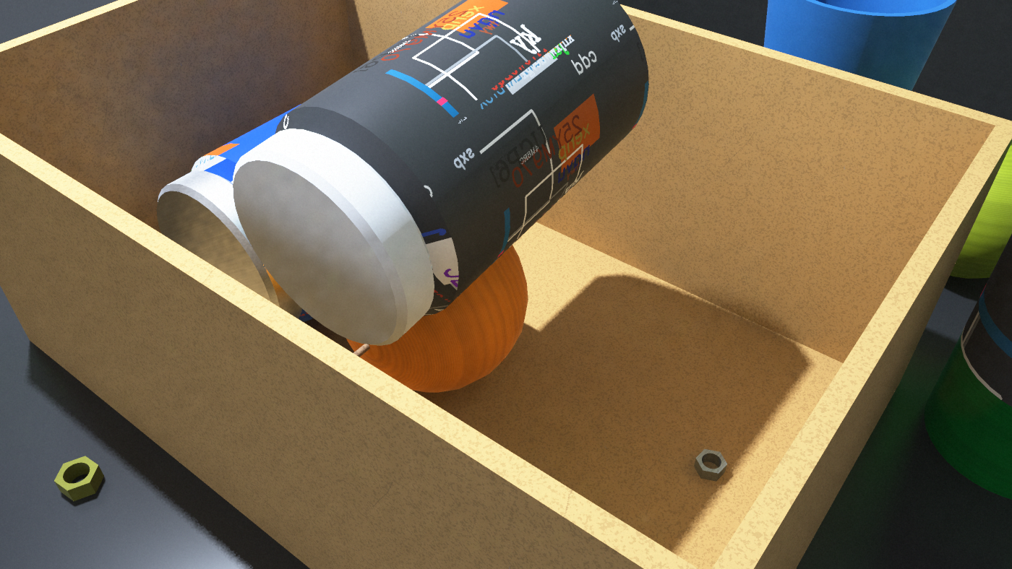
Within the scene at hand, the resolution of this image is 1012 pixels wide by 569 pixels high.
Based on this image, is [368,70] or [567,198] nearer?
[368,70]

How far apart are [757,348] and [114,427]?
25.7cm

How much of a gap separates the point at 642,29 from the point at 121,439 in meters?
0.250

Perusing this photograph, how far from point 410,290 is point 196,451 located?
12.0 cm

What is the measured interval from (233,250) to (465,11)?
12.4 cm

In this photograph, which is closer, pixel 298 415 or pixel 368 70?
pixel 298 415

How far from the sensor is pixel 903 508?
29.5 cm

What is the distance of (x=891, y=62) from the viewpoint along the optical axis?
0.362m

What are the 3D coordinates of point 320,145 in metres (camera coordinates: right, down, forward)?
(-0.047, -0.035, 0.213)

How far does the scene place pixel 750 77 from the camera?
30.0 cm

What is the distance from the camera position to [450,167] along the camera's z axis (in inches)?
8.68

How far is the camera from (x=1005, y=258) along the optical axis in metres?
0.273

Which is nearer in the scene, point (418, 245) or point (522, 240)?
point (418, 245)

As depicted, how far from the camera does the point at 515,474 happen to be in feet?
0.532

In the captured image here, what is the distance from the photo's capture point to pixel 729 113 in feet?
1.029

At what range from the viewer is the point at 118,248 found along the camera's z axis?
22.7 centimetres

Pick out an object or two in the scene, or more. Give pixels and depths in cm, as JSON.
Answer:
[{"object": "nut", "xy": [712, 458], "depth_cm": 30.5}]

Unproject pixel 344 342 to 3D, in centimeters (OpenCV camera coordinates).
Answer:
(-6.7, 2.4, 35.2)
